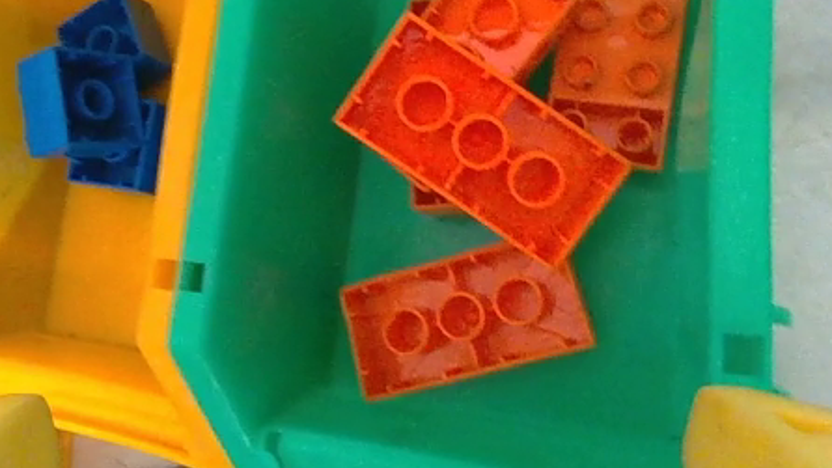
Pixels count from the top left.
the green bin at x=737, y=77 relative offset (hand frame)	2.7 inches right, 1.0 inches up and 2.3 inches forward
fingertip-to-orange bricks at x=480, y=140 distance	3.7 inches
